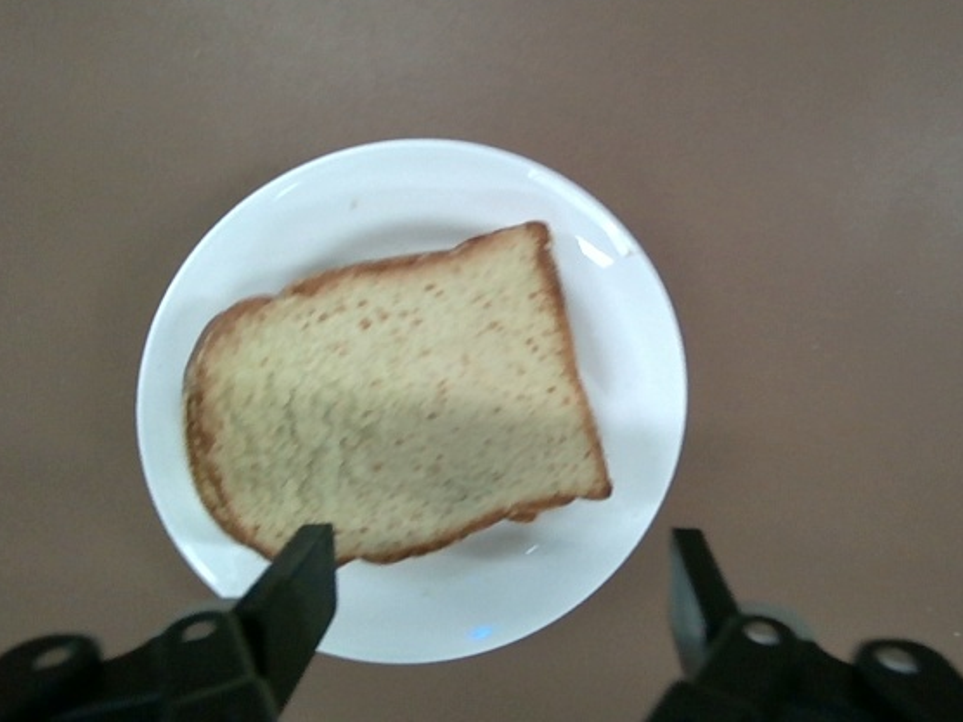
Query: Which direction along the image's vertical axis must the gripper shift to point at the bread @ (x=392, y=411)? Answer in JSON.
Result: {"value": "up"}
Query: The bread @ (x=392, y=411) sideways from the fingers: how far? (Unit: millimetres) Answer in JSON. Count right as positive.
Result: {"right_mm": -48}
